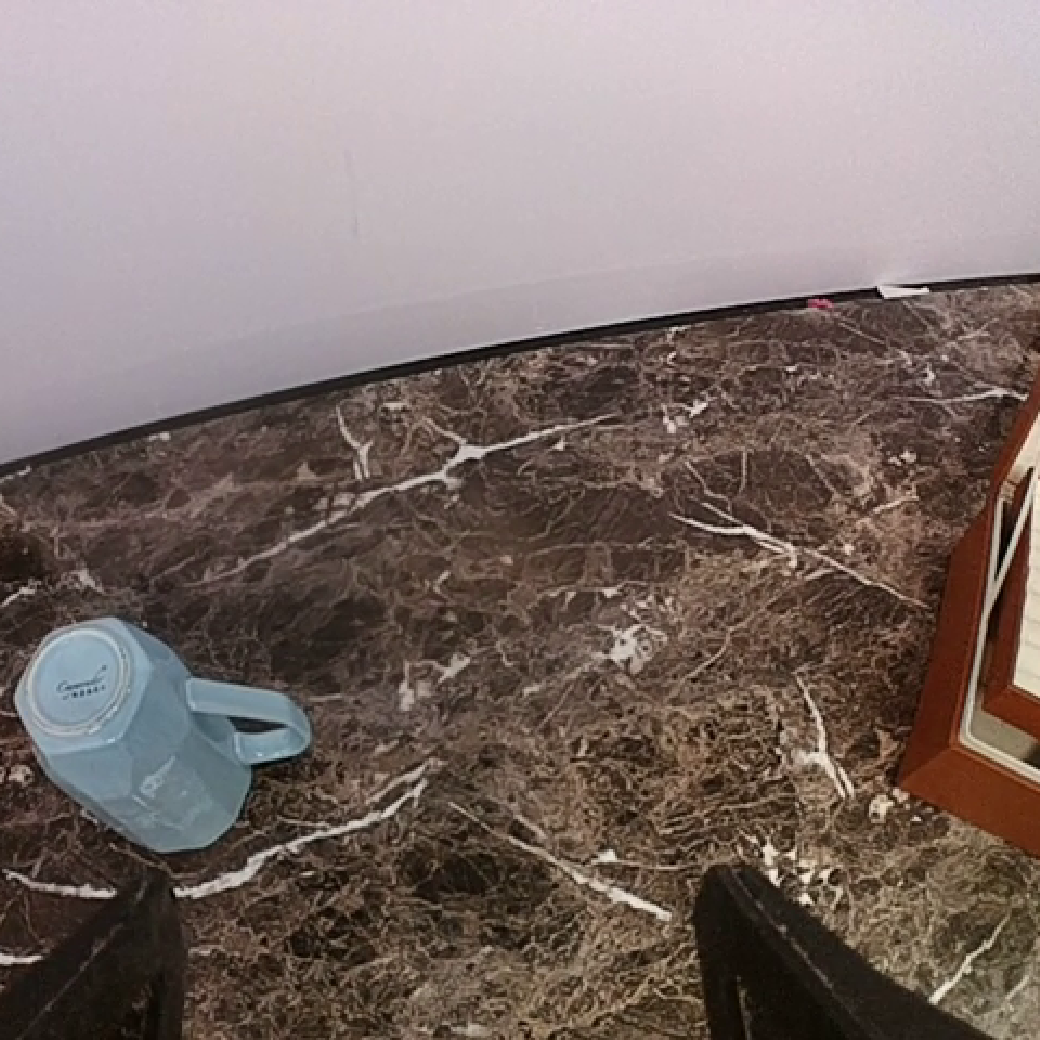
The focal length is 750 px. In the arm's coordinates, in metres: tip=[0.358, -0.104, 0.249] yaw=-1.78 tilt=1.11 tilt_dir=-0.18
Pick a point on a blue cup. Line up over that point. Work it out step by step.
Blue cup: at (137, 737)
Spot straight below the gripper: (470, 999)
Gap right in the picture ≈ -0.119 m
Gap up in the picture ≈ 0.085 m
Picture right, in the arm's axes = (cos(yaw), sin(yaw)) = (cos(-1.78), sin(-1.78)) = (-0.208, -0.978)
Picture up, in the arm's axes = (-sin(yaw), cos(yaw)) = (0.978, -0.208)
Move = gap right × picture right + gap up × picture up = -0.119 × (-0.208, -0.978) + 0.085 × (0.978, -0.208) = (0.108, 0.099) m
New position = tip + move = (0.358, -0.104) + (0.108, 0.099) = (0.466, -0.005) m
Length of the move = √(0.108² + 0.099²) = 0.147 m
Already lined up (within 0.02 m)? 0.147 ≥ 0.02, so no
